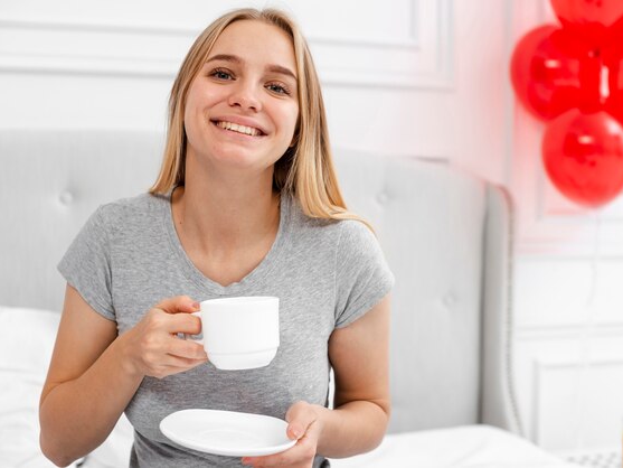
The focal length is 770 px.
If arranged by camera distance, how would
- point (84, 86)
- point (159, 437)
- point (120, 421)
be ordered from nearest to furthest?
1. point (159, 437)
2. point (120, 421)
3. point (84, 86)

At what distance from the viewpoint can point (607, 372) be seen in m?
2.29

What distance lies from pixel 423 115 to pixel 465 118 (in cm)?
13

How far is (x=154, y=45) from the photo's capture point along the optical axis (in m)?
1.80

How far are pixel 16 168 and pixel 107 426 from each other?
31.4 inches

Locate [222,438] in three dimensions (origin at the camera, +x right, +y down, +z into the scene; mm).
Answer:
(-113, 257, 972)

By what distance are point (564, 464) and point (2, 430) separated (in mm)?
1086

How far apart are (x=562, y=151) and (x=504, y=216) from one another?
0.20m

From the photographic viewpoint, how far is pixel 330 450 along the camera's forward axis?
1.11 meters

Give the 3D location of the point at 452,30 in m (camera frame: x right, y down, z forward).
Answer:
(0.37, -0.53, 2.04)

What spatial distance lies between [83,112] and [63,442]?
0.90 m

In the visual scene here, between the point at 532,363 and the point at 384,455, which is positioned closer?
the point at 384,455

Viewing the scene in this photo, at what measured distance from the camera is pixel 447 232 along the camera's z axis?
1.92 metres

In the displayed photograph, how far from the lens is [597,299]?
225cm

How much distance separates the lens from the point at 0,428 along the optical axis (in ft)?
4.24

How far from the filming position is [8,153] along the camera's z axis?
5.42ft

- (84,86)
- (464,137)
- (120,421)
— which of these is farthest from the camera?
(464,137)

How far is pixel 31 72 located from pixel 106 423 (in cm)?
97

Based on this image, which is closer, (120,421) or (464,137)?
(120,421)

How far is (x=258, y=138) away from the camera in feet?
3.56

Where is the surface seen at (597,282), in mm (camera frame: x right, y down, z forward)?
(829, 141, 2244)

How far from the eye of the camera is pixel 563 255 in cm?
219

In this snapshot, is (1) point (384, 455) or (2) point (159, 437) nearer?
(2) point (159, 437)
